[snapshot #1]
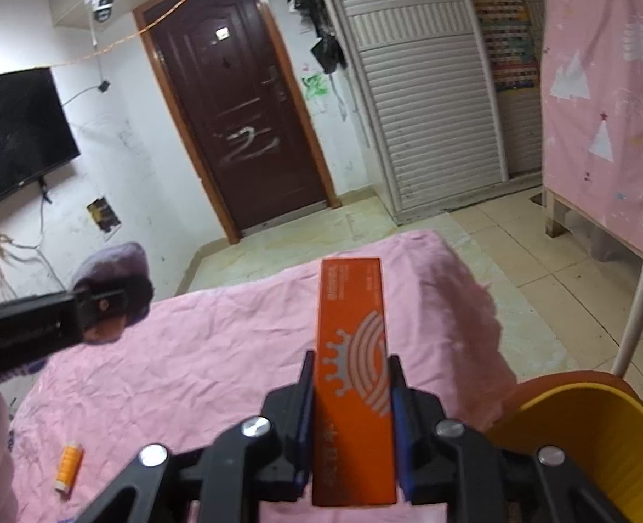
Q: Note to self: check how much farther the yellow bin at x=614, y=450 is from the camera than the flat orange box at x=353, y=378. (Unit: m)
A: 0.11 m
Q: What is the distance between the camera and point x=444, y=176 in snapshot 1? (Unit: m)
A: 1.82 m
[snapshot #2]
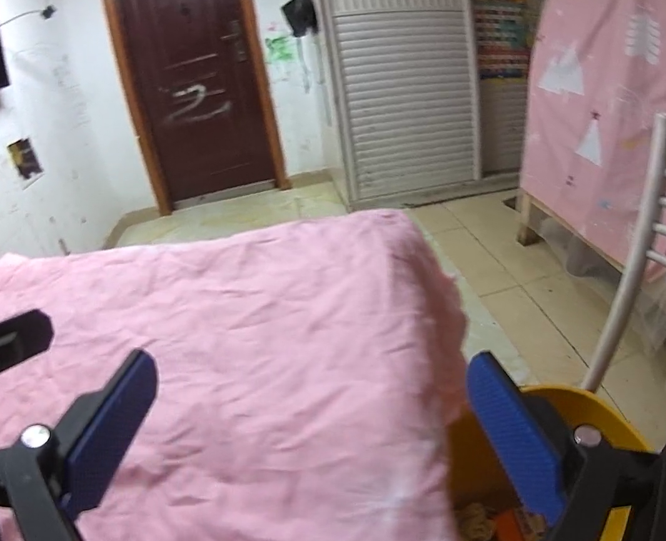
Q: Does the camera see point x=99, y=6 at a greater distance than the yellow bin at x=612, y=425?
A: yes
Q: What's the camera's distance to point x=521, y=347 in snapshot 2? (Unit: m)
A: 1.14 m
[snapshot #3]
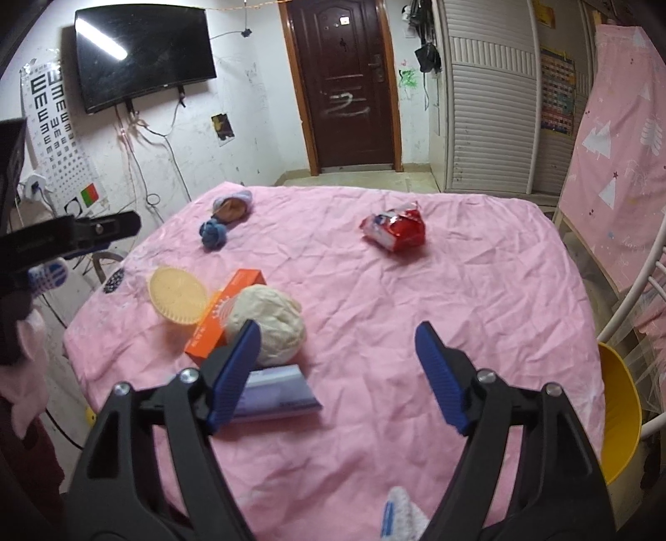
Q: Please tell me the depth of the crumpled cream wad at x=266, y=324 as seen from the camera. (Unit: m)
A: 0.15 m
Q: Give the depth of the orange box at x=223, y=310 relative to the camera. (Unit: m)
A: 0.17 m
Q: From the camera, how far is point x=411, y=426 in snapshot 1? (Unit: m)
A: 0.08 m
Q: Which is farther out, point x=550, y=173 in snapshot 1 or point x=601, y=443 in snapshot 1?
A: point x=550, y=173 in snapshot 1
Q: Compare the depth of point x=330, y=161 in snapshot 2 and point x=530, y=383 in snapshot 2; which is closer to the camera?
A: point x=530, y=383 in snapshot 2
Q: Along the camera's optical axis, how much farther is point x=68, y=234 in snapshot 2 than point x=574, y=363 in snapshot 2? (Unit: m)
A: 0.61 m
